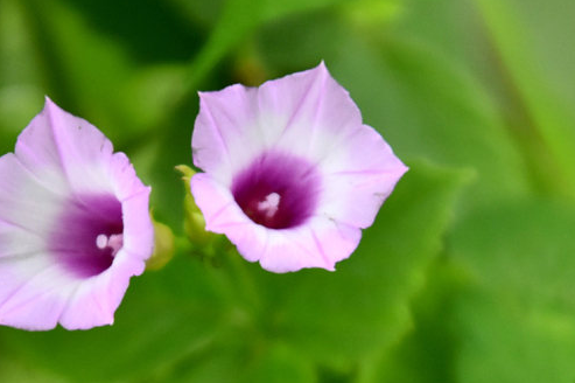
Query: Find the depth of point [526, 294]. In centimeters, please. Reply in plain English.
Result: The scene depth at point [526, 294] is 16.3cm.
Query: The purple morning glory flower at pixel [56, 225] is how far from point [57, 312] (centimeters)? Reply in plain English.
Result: The distance separating point [57, 312] and the purple morning glory flower at pixel [56, 225] is roughly 0.9cm.
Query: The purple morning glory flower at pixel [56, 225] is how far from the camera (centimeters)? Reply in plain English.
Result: The distance from the camera to the purple morning glory flower at pixel [56, 225] is 11.8cm.
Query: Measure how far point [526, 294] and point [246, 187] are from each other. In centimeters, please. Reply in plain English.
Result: As the crow flies, point [526, 294] to point [246, 187] is 5.8cm.
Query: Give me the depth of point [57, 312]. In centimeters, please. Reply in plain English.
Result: The z-distance from the camera to point [57, 312] is 11.2cm.
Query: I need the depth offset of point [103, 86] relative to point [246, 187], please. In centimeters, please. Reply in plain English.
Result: From the viewpoint, point [103, 86] is farther than point [246, 187] by approximately 8.2cm.
